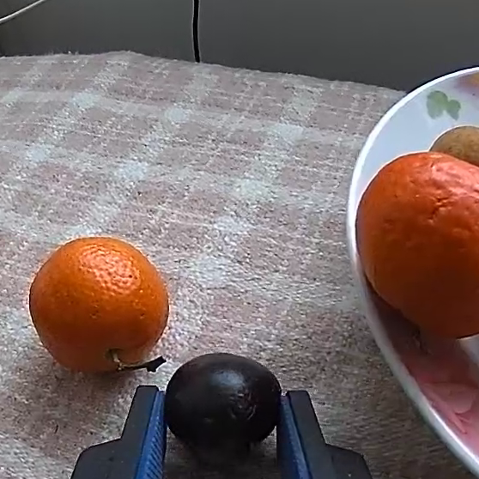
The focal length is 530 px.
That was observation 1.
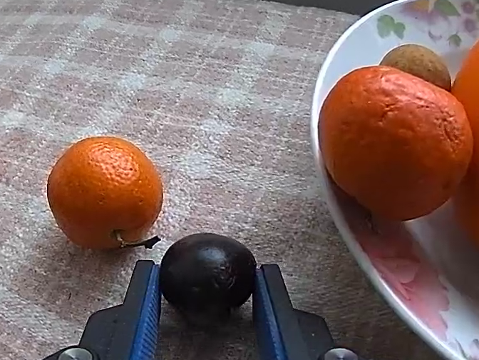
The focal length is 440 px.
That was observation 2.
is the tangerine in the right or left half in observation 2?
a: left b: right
a: left

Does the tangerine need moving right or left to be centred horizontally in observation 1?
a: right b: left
a: right

